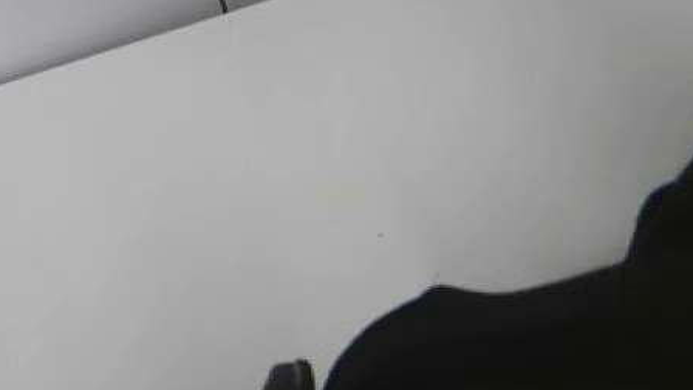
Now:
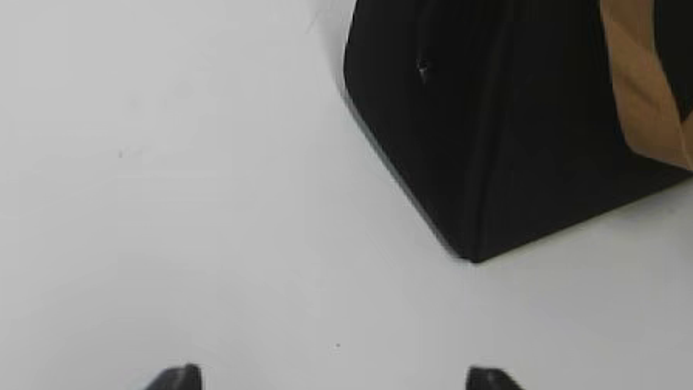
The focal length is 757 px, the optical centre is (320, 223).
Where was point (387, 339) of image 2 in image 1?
out of view
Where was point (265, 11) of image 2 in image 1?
[194, 362]
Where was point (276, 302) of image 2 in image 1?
out of view
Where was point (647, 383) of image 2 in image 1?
out of view
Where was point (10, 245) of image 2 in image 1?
out of view
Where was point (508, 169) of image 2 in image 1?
out of view
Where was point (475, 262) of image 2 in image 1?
out of view
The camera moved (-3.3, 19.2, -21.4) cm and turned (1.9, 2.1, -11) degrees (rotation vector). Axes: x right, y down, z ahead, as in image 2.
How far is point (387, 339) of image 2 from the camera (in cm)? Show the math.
Same point in image 1: out of view, so can't triangulate
Depth by eye ≈ 35.0 cm
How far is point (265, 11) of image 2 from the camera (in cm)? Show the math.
Same point in image 1: (194, 362)
Lens distortion: small
Corrected for the turn = (194, 362) rotated by (-1.9, -2.1, 11) degrees = (138, 359)
Parallax in y = 359 - 11 = 348 px
Pixels from centre = 359 - 223 = 136 px
Depth = (focal length · move down - pixels from centre · move ahead) / parallax = (757 · 19.2 - 136 · (-21.4)) / 348 = (14534.4 - (-2910.4)) / 348 = 17444.8 / 348 = 50.1 cm
